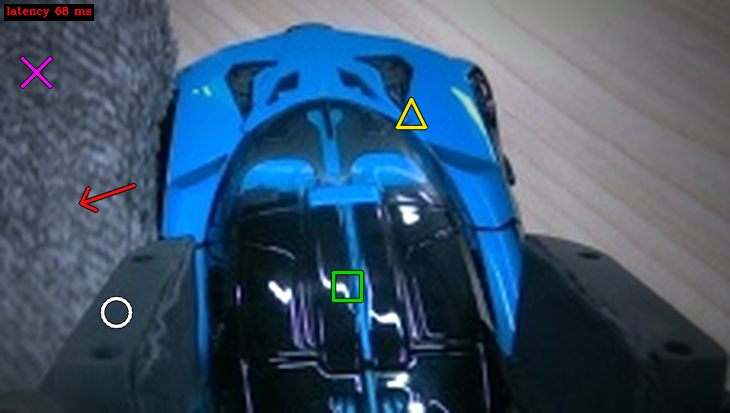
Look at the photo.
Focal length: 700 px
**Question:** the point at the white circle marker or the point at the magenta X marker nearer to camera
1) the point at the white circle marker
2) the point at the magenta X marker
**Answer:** 1)

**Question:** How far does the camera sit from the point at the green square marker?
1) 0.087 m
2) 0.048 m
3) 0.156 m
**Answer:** 1)

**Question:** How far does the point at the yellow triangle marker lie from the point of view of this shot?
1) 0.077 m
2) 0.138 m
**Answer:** 2)

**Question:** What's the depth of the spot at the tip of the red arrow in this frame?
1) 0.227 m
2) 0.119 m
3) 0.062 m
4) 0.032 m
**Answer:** 2)

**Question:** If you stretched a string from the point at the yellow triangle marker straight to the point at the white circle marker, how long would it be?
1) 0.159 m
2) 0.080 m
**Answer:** 2)

